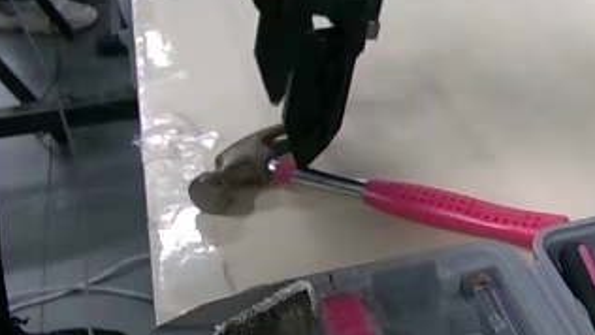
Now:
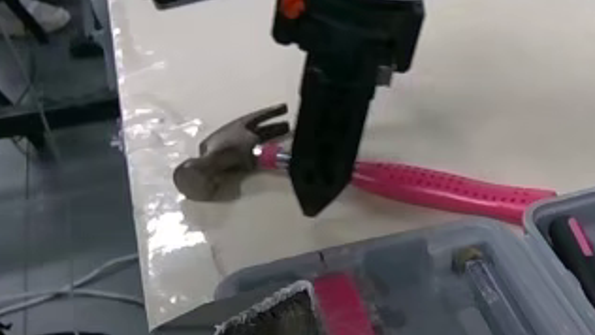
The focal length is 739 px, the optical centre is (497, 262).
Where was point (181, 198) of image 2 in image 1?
[196, 211]
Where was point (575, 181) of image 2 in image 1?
[586, 207]
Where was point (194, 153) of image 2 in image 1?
[210, 166]
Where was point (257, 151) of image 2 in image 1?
[271, 166]
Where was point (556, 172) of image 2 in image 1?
[567, 196]
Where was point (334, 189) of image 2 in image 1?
moved
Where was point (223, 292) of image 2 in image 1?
hidden
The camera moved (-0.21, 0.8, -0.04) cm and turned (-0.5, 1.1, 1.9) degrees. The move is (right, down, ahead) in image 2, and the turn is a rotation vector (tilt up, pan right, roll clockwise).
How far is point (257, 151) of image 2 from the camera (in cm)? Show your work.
Same point in image 1: (271, 166)
Lens distortion: small
With the camera's turn undone = (271, 166) rotated by (0.5, -1.1, -1.9) degrees = (252, 167)
Parallax in y = 167 - 151 = 16 px
Pixels from centre = 167 - 262 = -95 px
Depth = (focal length × move down - pixels from centre × move ahead) / parallax = (739 × 0.8 - (-95) × (-0.04)) / 16 = (591.2 - 3.8) / 16 = 587.4 / 16 = 36.7 cm
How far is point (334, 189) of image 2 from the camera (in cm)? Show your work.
Same point in image 1: it moved, so can't triangulate
Estimated depth ≈ 33.6 cm
